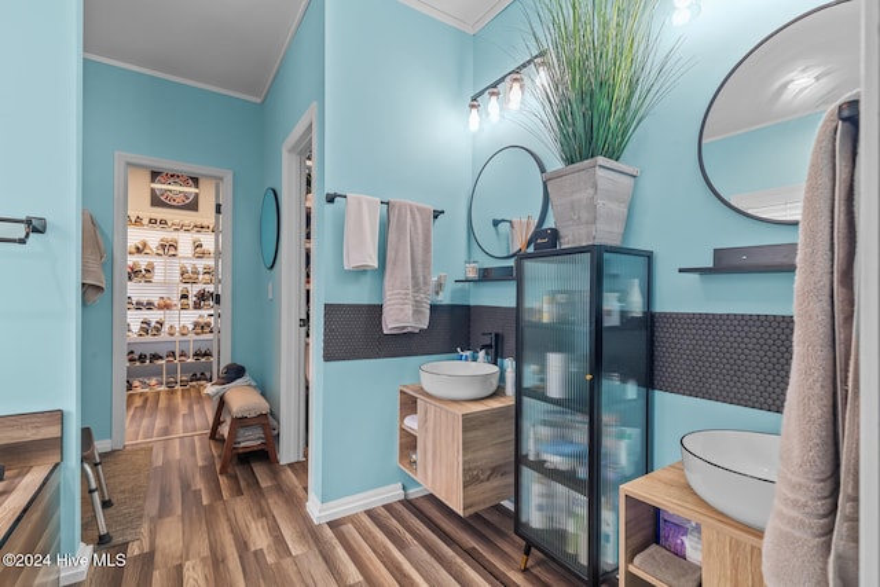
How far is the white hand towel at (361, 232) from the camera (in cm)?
206.2
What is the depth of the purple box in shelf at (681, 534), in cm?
131.5
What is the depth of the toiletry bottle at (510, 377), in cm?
206.1
